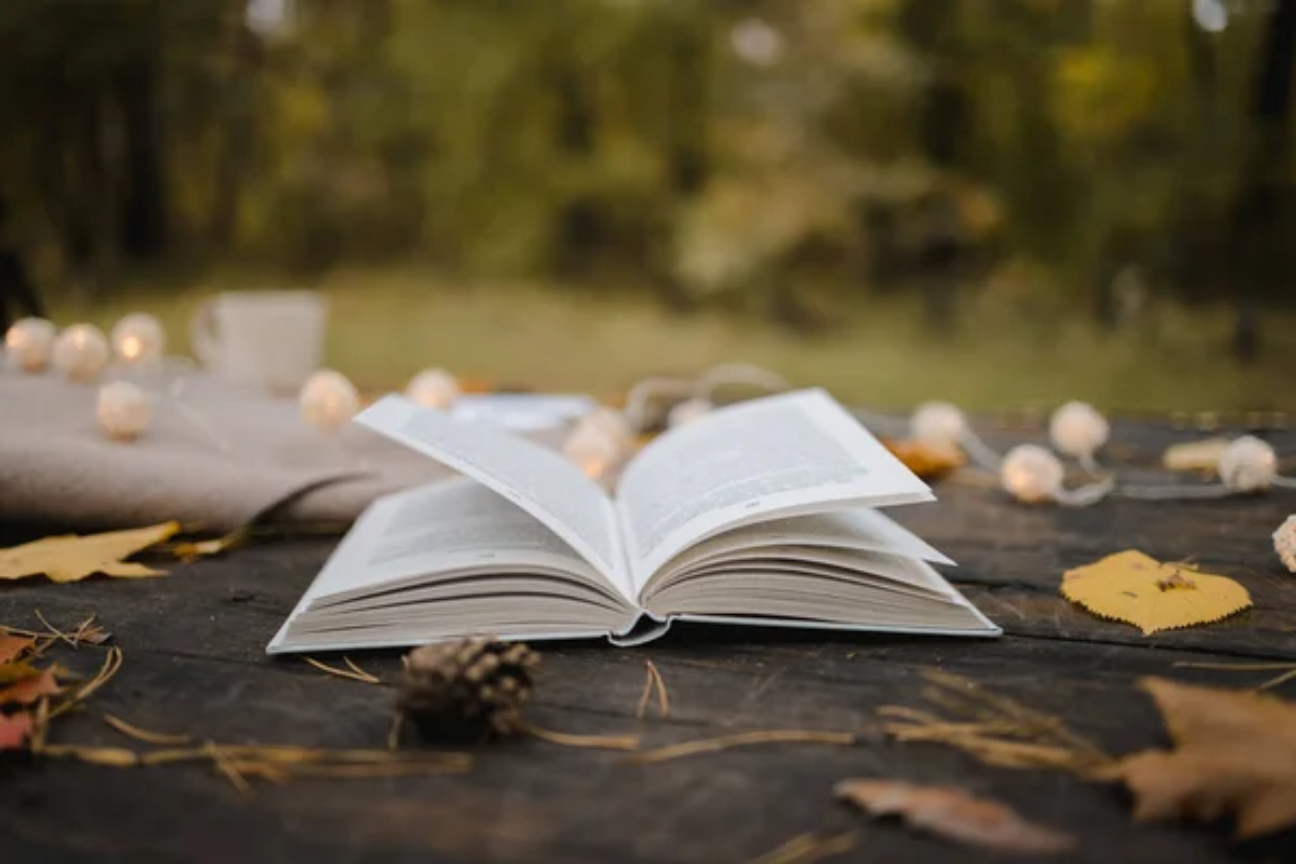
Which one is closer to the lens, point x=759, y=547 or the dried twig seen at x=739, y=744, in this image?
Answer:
The dried twig seen at x=739, y=744
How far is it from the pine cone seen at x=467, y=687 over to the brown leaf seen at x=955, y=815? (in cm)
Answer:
16.8 cm
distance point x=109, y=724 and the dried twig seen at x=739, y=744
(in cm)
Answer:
22.5 cm
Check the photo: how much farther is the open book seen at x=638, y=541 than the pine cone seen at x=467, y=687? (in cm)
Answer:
14.1 cm
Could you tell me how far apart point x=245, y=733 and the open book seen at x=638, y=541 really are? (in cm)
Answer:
19.6 cm
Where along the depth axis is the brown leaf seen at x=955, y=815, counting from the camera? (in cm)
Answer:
49.4 cm
